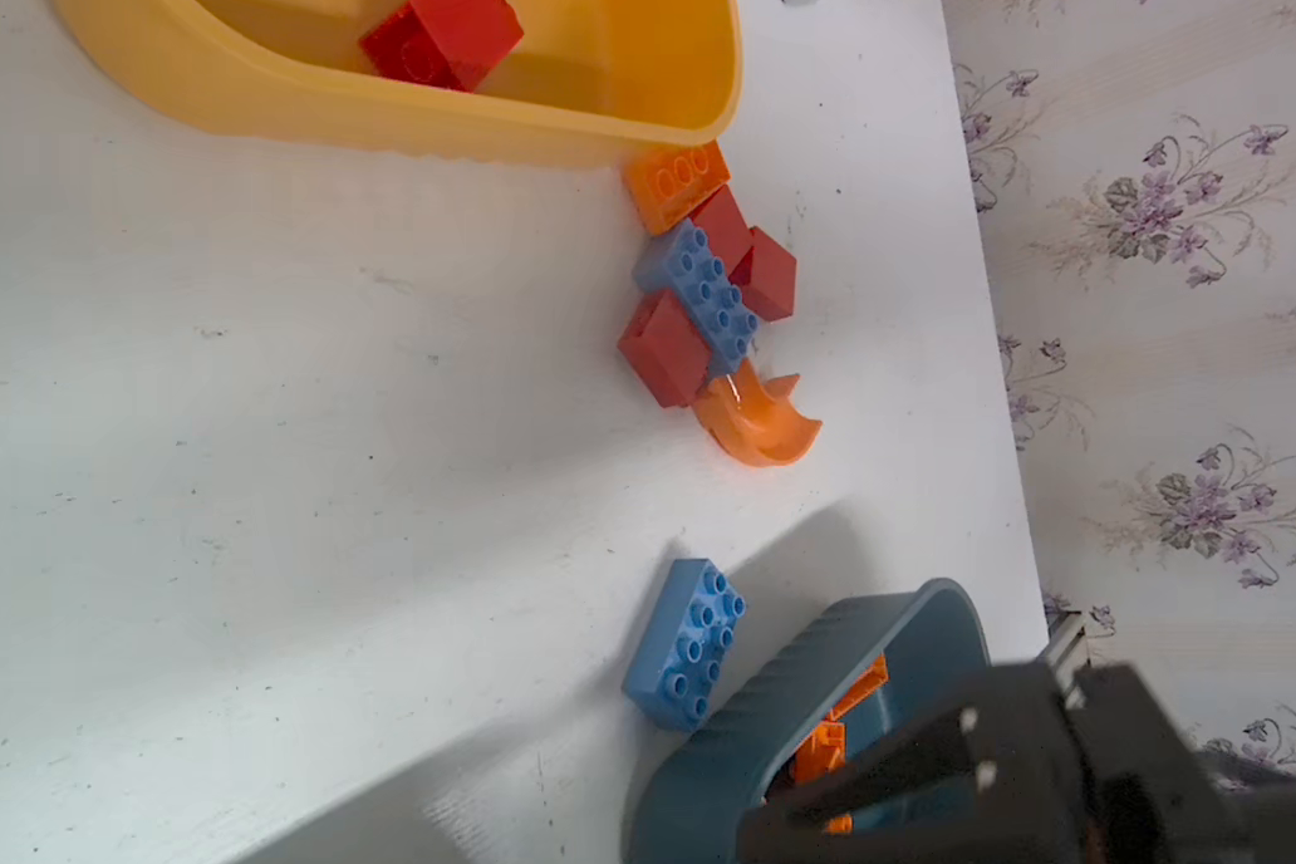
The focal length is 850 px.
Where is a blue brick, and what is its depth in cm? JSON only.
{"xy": [676, 666], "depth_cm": 35.2}
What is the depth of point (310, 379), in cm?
26.8
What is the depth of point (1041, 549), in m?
0.802
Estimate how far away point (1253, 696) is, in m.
0.716
